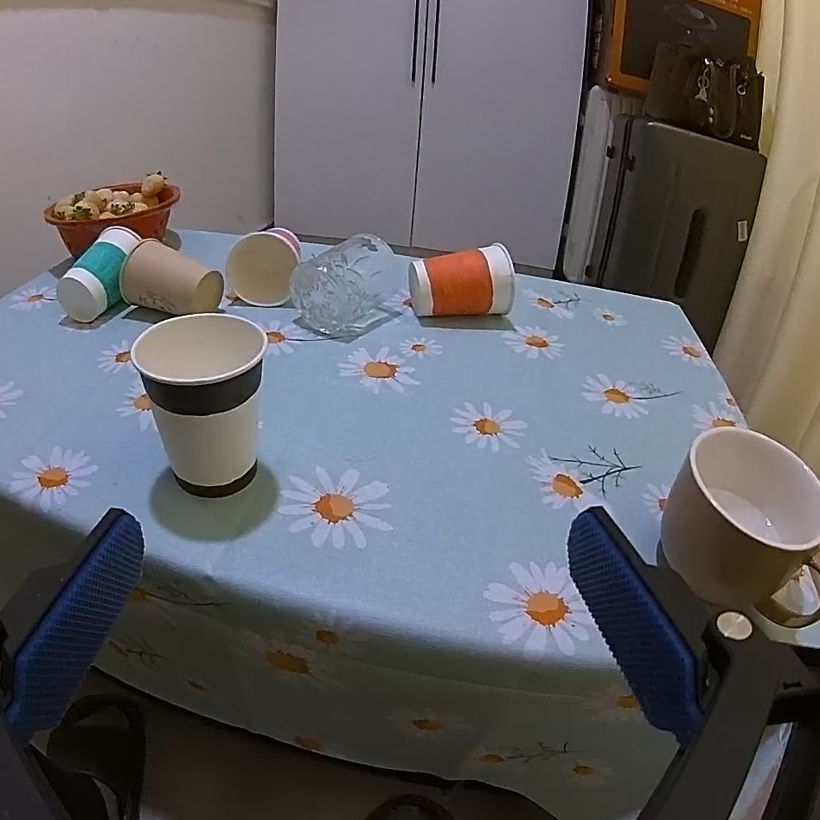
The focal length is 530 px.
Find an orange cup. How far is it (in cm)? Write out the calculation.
Location: (466, 284)
Edge pixels: (409, 282), (515, 278)
Span in pixels = √((515 − 409)² + (282 − 278)²) = 106 px
Physical span ≈ 10.0 cm
Depth = focal length × physical span ÷ span in pixels = 530 × 10.0 ÷ 106 = 50.0 cm
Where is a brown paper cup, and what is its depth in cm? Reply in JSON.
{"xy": [163, 279], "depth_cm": 46.9}
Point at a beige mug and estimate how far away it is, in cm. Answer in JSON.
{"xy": [720, 545], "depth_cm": 20.4}
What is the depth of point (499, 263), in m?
0.482
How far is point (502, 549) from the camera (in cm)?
27.7
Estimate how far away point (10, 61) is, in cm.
66.1
